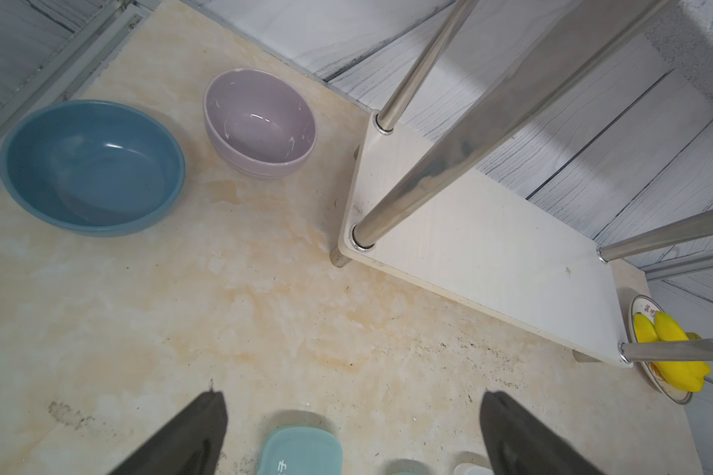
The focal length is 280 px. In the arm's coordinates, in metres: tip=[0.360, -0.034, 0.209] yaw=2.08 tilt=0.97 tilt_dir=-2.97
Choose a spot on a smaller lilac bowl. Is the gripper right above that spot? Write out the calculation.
Smaller lilac bowl: at (257, 112)
Going straight down, the gripper lands at: (253, 385)
Offset right in the picture ≈ -0.037 m
Offset up in the picture ≈ 0.268 m
Picture right, in the arm's axes = (cos(yaw), sin(yaw)) = (cos(2.08), sin(2.08)) = (-0.487, 0.873)
Picture up, in the arm's axes = (-sin(yaw), cos(yaw)) = (-0.873, -0.487)
Move = offset right · picture right + offset up · picture up = -0.037 · (-0.487, 0.873) + 0.268 · (-0.873, -0.487) = (-0.216, -0.163) m
New position = tip + move = (0.360, -0.034) + (-0.216, -0.163) = (0.144, -0.197) m
Length of the move = √((-0.216)² + (-0.163)²) = 0.271 m
Lined up (within 0.02 m)? 0.271 ≥ 0.02, so no
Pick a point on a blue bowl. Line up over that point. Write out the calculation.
Blue bowl: at (92, 161)
Going straight down, the gripper lands at: (253, 385)
Offset right in the picture ≈ -0.167 m
Offset up in the picture ≈ 0.175 m
Picture right, in the arm's axes = (cos(yaw), sin(yaw)) = (cos(2.08), sin(2.08)) = (-0.487, 0.873)
Picture up, in the arm's axes = (-sin(yaw), cos(yaw)) = (-0.873, -0.487)
Move = offset right · picture right + offset up · picture up = -0.167 · (-0.487, 0.873) + 0.175 · (-0.873, -0.487) = (-0.071, -0.231) m
New position = tip + move = (0.360, -0.034) + (-0.071, -0.231) = (0.289, -0.265) m
Length of the move = √((-0.071)² + (-0.231)²) = 0.242 m
Already lined up (within 0.02 m)? 0.242 ≥ 0.02, so no
